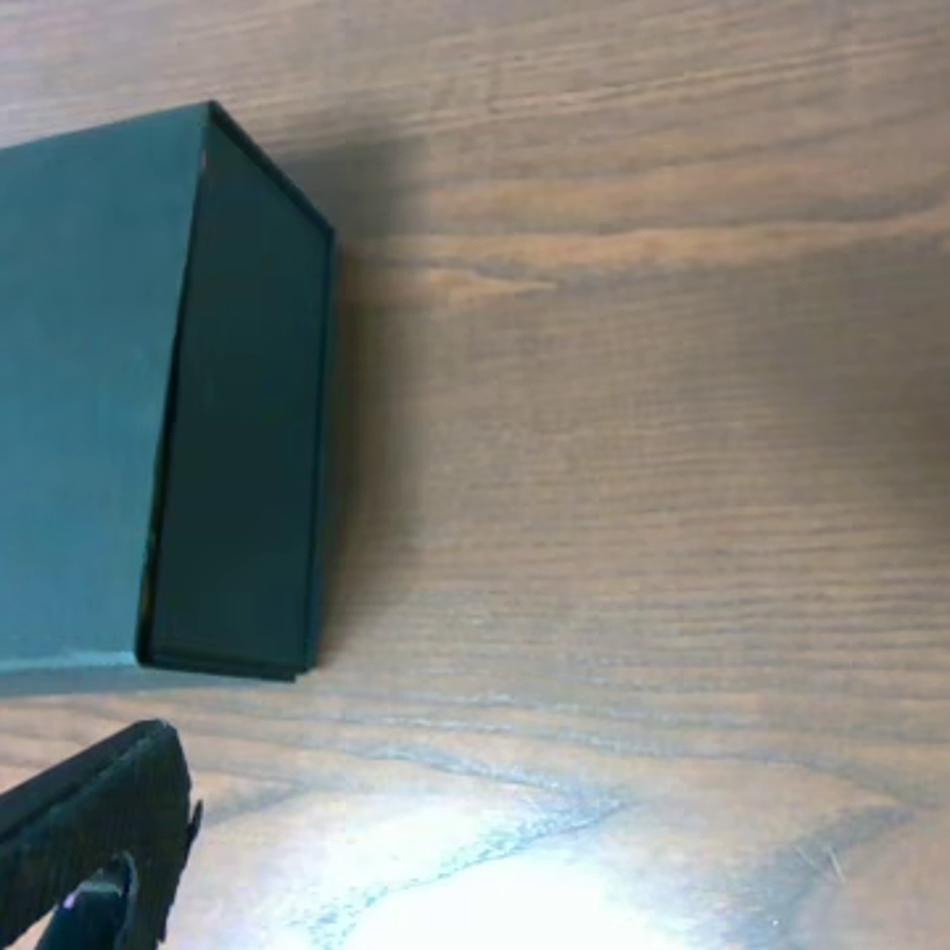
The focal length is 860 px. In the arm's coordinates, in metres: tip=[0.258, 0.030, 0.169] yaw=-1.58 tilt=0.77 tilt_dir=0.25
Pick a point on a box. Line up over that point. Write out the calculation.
Box: pixel (46, 302)
Where the gripper would land: (732, 761)
Offset right in the picture ≈ -0.197 m
Offset up in the picture ≈ 0.133 m
Picture right, in the arm's axes = (cos(yaw), sin(yaw)) = (cos(-1.58), sin(-1.58)) = (-0.009, -1.000)
Picture up, in the arm's axes = (-sin(yaw), cos(yaw)) = (1.000, -0.009)
Move = offset right × picture right + offset up × picture up = -0.197 × (-0.009, -1.000) + 0.133 × (1.000, -0.009) = (0.135, 0.196) m
New position = tip + move = (0.258, 0.030) + (0.135, 0.196) = (0.393, 0.226) m
Length of the move = √(0.135² + 0.196²) = 0.238 m
Lined up before the move (within 0.02 m)? 0.238 ≥ 0.02, so no
